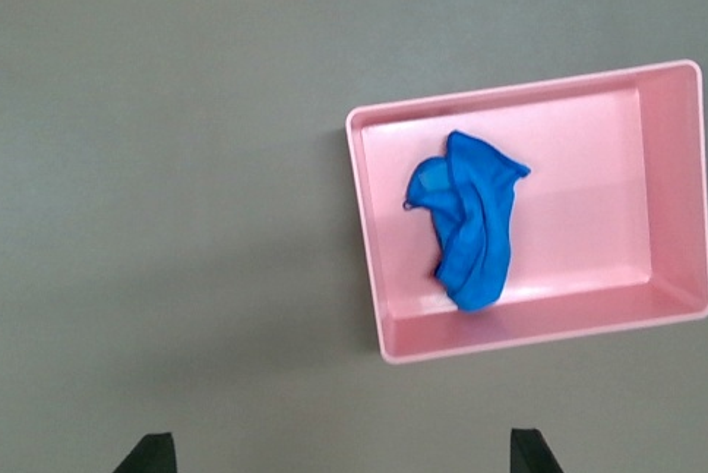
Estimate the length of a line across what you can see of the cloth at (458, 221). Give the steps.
Actual span: about 15.9 cm
Endpoints: (444, 286), (477, 139)
Span in the image = sqrt((477 - 444)^2 + (286 - 139)^2) = 151 px
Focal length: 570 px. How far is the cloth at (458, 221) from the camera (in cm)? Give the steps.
Depth = focal length * actual span / span in the image = 570 * 15.9 / 151 = 60.0 cm
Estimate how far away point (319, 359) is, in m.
0.642
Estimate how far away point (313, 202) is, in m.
0.612
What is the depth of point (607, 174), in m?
0.608
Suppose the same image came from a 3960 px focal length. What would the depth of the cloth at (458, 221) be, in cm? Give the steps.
Depth = focal length * actual span / span in the image = 3960 * 15.9 / 151 = 417.0 cm
